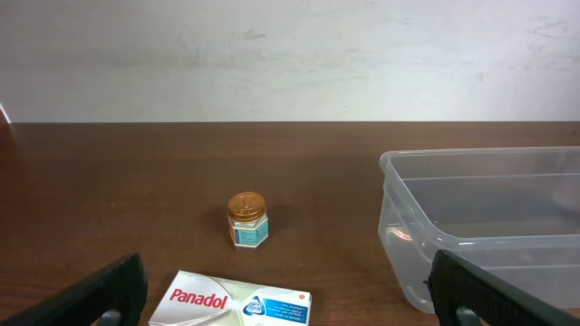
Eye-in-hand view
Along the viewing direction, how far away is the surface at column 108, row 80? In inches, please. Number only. 23
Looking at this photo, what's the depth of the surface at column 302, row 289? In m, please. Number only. 0.28
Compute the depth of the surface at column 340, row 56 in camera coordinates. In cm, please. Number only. 57
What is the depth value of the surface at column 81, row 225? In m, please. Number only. 0.35
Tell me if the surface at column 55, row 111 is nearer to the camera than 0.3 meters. no
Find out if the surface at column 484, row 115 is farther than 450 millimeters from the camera yes
